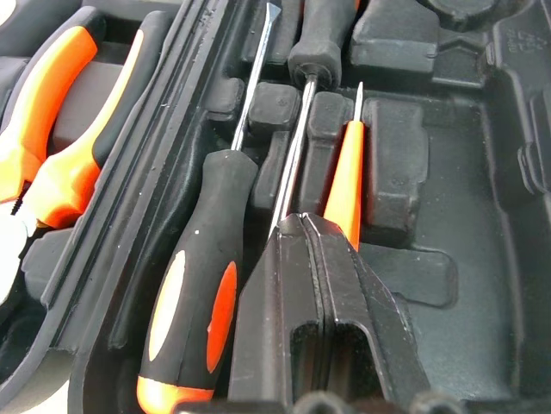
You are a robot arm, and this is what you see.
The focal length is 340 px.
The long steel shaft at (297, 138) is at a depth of 118 mm.
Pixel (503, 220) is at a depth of 121 mm.
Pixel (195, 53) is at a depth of 130 mm.
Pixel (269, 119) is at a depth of 119 mm.
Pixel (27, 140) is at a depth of 113 mm.
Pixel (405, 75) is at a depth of 135 mm.
